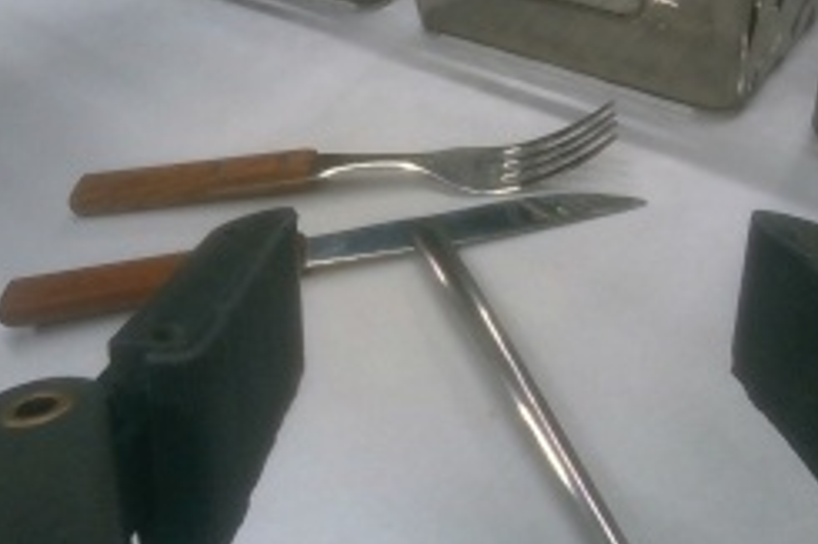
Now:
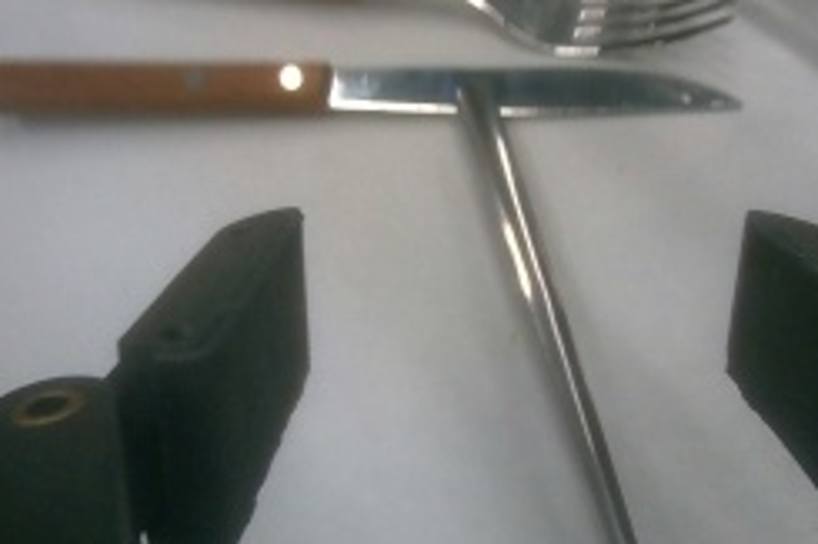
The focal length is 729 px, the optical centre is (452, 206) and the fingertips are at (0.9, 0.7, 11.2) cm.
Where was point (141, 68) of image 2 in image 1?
[144, 262]
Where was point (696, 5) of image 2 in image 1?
[585, 138]
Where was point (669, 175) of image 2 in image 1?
[600, 262]
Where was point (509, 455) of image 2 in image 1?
[505, 512]
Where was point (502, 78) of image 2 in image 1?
[448, 218]
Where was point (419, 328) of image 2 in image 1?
[407, 423]
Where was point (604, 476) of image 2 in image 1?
[596, 505]
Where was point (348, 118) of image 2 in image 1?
[323, 272]
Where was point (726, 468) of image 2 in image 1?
[708, 480]
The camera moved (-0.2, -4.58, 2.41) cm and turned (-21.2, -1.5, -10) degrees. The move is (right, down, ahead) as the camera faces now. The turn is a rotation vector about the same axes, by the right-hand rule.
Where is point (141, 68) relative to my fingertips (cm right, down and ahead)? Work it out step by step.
Match in image 1: (144, 262)
Lens distortion: small
With the camera's turn undone = (144, 262) rotated by (21.2, 1.5, 10) degrees = (169, -69)
Disparity in y = -69 - 68 = -137 px
Pixels from centre = -69 - 206 = -275 px
Depth = (focal length × move down - pixels from centre × move ahead) / disparity = (729 × (-4.58) - (-275) × 2.41) / (-137) = (-3338.82 - (-662.75)) / (-137) = -2676.07 / (-137) = 19.5 cm
Right of the camera = (x - centre x) × depth / focal length = (141 - 452) × 19.5 / 729 = -8.3 cm
Down from the camera = (y - centre y) × depth / focal length = (68 - 206) × 19.5 / 729 = -3.7 cm
Offset = (right, down, depth) - fingertips = (-8.3, -3.7, 19.5) - (0.9, 0.7, 11.2) = (-9.2, -4.4, 8.3) cm
Would closing now pinch that exact spot? no
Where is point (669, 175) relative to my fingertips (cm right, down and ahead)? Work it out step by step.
Match in image 1: (600, 262)
Lens distortion: small
With the camera's turn undone = (600, 262) rotated by (21.2, 1.5, 10) degrees = (637, 15)
Disparity in y = 15 - 175 = -160 px
Pixels from centre = 15 - 206 = -191 px
Depth = (focal length × move down - pixels from centre × move ahead) / disparity = (729 × (-4.58) - (-191) × 2.41) / (-160) = (-3338.82 - (-460.31)) / (-160) = -2878.51 / (-160) = 18.0 cm
Right of the camera = (x - centre x) × depth / focal length = (669 - 452) × 18.0 / 729 = 5.4 cm
Down from the camera = (y - centre y) × depth / focal length = (175 - 206) × 18.0 / 729 = -0.8 cm
Offset = (right, down, depth) - fingertips = (5.4, -0.8, 18.0) - (0.9, 0.7, 11.2) = (4.5, -1.5, 6.8) cm
Would closing now pinch that exact spot? no
